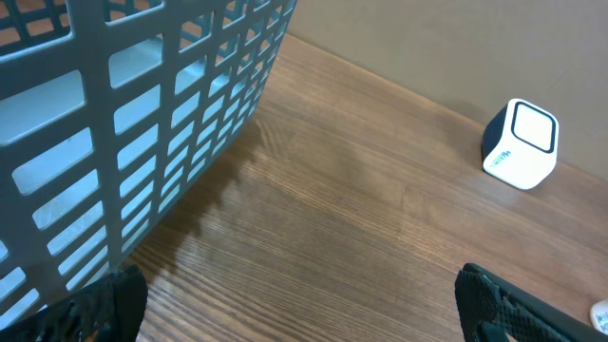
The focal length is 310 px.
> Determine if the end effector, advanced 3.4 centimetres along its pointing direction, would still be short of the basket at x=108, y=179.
Yep.
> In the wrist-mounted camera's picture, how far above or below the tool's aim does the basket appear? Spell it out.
One centimetre up.
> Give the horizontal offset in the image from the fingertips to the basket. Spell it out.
Eight centimetres to the left.
